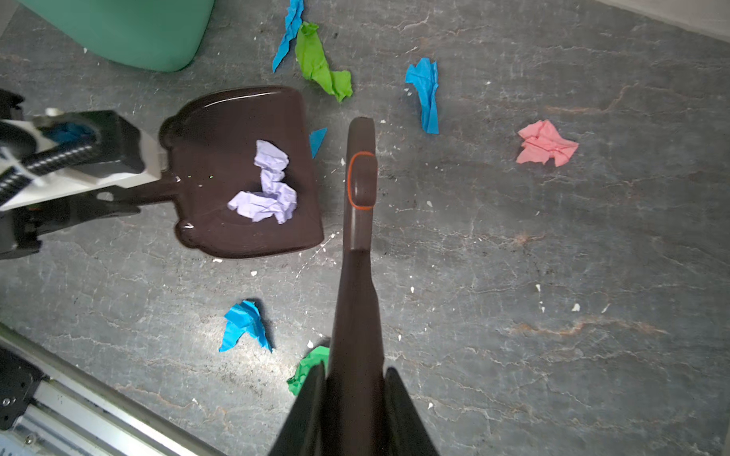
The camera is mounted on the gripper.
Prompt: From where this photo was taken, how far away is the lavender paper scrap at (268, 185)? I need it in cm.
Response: about 28.2 centimetres

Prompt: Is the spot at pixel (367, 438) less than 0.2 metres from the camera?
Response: yes

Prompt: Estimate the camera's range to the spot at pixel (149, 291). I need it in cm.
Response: about 34.2 centimetres

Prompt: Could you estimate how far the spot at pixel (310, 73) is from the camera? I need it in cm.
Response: about 36.5 centimetres

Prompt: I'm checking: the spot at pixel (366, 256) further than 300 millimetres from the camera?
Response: no

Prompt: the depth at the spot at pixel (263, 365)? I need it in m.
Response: about 0.328 metres

